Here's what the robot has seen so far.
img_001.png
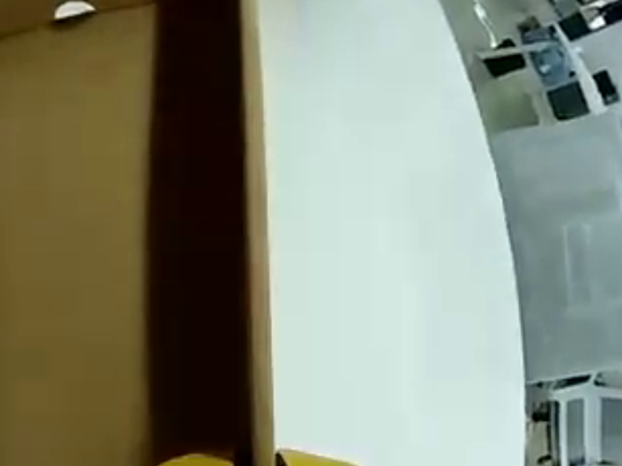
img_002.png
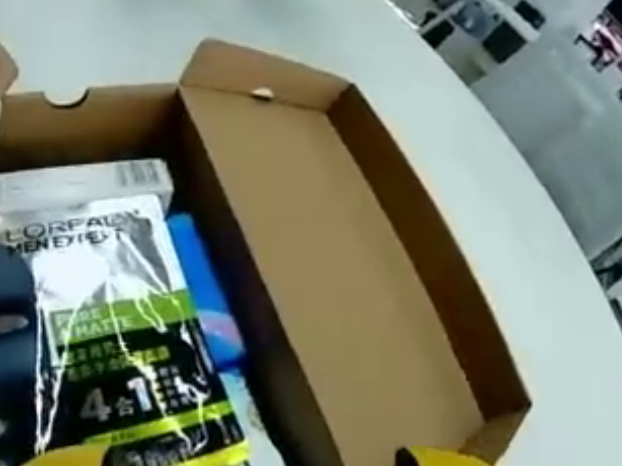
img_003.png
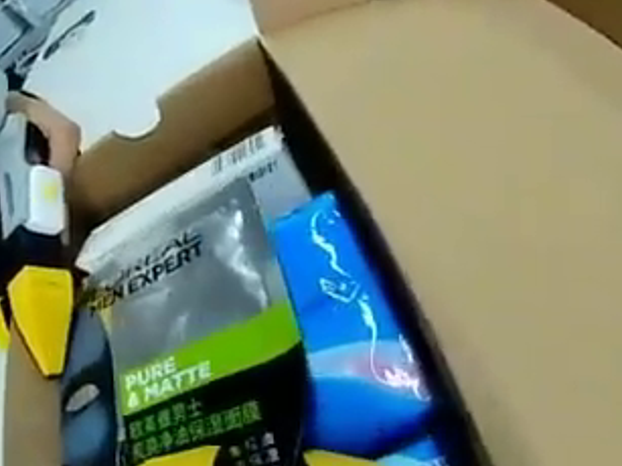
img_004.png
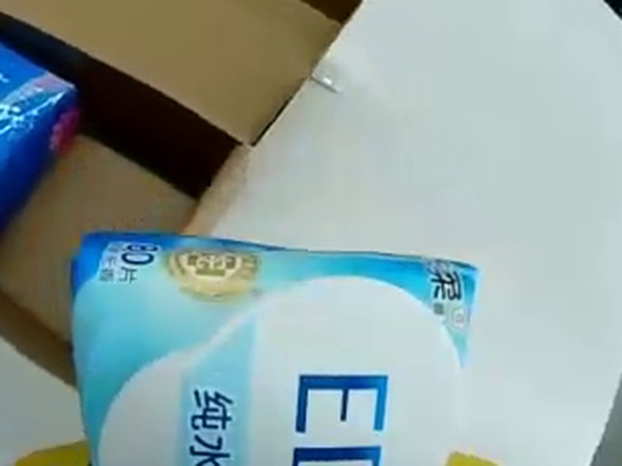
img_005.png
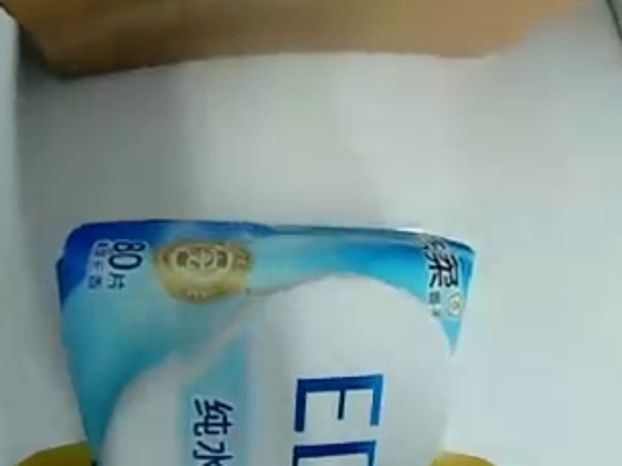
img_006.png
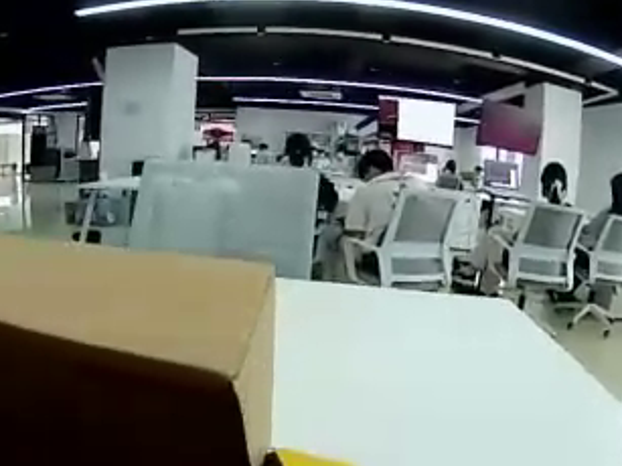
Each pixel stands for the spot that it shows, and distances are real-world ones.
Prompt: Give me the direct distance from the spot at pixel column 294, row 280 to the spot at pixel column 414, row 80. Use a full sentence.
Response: The spot at pixel column 294, row 280 and the spot at pixel column 414, row 80 sit about 507.8cm from each other.

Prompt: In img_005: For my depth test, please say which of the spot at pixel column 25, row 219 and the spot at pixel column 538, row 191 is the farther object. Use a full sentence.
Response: When the spot at pixel column 25, row 219 and the spot at pixel column 538, row 191 are compared by camera distance, the farther is the spot at pixel column 538, row 191.

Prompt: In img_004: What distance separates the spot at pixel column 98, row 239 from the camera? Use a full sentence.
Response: The distance between the lens and the spot at pixel column 98, row 239 is 7.9cm.

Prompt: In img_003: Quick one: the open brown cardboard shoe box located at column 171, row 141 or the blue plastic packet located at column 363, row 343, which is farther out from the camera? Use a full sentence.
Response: Of the blue plastic packet located at column 363, row 343 and the open brown cardboard shoe box located at column 171, row 141, the one farther from the camera is the open brown cardboard shoe box.

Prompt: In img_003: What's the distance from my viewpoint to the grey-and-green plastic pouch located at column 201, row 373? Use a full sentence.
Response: The grey-and-green plastic pouch located at column 201, row 373 sits 13.8cm from the camera.

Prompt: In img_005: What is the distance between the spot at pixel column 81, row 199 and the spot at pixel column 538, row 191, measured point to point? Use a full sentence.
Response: The real-world distance between the spot at pixel column 81, row 199 and the spot at pixel column 538, row 191 is approximately 18.1cm.

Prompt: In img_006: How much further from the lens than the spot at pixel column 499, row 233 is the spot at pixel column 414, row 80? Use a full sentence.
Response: The range offset of the spot at pixel column 414, row 80 beyond the spot at pixel column 499, row 233 is 246.4cm.

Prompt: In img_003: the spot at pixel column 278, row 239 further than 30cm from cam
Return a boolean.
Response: False

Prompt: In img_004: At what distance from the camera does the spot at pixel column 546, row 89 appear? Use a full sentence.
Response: From the lens, the spot at pixel column 546, row 89 is about 47.2cm away.

